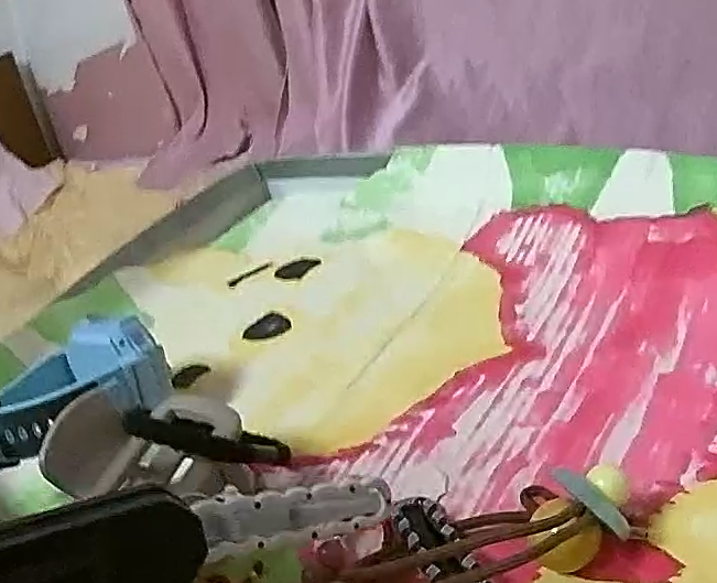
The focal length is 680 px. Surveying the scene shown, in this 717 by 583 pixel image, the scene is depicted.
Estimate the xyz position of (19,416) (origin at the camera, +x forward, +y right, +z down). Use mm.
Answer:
(212, -120, 34)

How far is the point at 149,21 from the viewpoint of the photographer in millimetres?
1670

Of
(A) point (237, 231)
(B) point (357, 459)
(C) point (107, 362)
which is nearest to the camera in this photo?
(B) point (357, 459)

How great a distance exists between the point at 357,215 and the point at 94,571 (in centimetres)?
26.1

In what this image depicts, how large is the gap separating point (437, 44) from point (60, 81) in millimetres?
1823

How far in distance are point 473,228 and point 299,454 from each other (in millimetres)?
140

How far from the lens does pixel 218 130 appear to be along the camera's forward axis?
172.1 cm

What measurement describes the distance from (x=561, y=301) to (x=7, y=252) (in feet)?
6.208

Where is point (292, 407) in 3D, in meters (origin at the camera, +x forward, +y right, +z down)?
(0.238, -0.024, 0.040)

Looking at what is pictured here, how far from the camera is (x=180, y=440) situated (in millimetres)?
180

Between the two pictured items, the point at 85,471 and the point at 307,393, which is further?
the point at 307,393

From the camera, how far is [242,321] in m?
0.302

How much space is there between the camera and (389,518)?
0.176 metres

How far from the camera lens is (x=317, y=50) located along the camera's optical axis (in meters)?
1.032

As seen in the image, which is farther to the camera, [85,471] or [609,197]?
[609,197]

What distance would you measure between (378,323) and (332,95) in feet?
2.425

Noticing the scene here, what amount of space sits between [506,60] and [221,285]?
0.675 metres

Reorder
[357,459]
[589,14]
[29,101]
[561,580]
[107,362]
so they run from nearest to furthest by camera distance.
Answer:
1. [561,580]
2. [357,459]
3. [107,362]
4. [589,14]
5. [29,101]

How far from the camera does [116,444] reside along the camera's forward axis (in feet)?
0.631

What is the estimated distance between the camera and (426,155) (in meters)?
0.336

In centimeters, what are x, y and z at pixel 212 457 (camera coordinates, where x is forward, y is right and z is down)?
(17.9, -4.1, 4.3)

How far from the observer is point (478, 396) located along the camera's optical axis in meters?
0.218

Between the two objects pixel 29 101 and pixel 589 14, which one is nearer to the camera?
pixel 589 14
